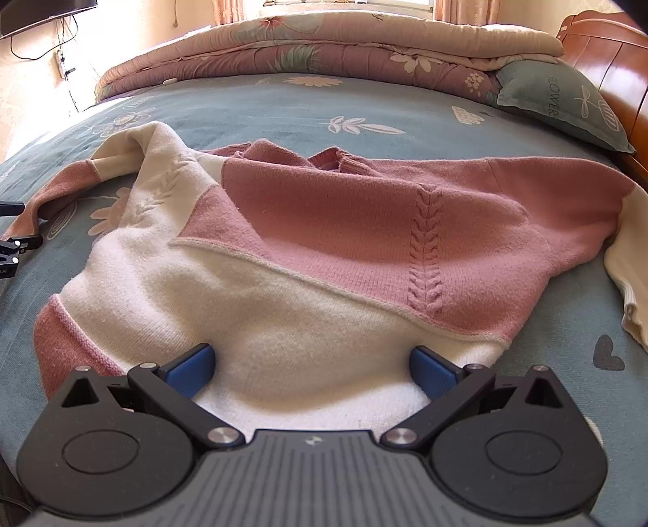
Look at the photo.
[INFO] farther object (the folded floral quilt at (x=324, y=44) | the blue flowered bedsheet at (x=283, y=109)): The folded floral quilt
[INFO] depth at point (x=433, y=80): 653 millimetres
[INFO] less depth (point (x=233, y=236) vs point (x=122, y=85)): Point (x=233, y=236)
